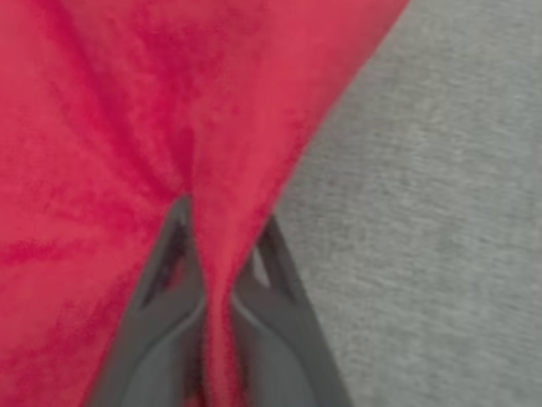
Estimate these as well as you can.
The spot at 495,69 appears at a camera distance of 15.4 cm.
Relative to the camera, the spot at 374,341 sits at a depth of 12.3 cm.
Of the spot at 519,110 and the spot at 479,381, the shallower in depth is the spot at 479,381.
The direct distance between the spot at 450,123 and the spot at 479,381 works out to 5.7 cm.
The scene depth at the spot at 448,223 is 13.4 cm.
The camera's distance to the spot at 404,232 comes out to 13.3 cm.
